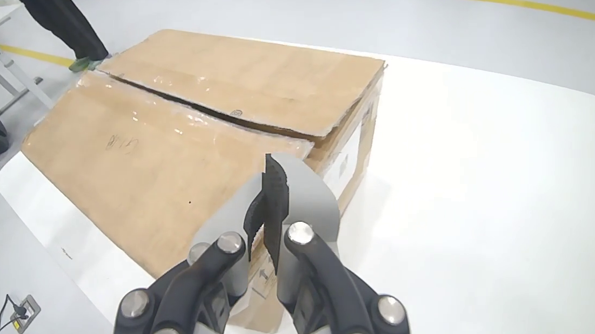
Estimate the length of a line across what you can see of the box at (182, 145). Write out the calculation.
True span ~ 29.5 cm
Endpoints: (60, 189), (382, 73)
Span in the image = sqrt((382 - 60)**2 + (189 - 73)**2) = 342 px
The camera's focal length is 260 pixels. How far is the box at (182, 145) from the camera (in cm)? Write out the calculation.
Depth = focal length * true span / span in the image = 260 * 29.5 / 342 = 22.4 cm
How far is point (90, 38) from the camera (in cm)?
190.3
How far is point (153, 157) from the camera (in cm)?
21.5
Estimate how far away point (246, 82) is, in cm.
24.5
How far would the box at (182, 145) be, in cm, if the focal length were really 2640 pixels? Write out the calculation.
Depth = focal length * true span / span in the image = 2640 * 29.5 / 342 = 227.7 cm
